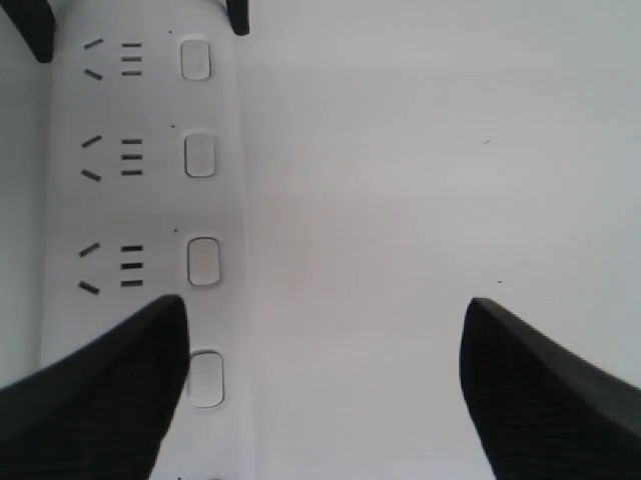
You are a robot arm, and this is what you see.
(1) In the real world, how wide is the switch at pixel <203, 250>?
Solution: 1.1 cm
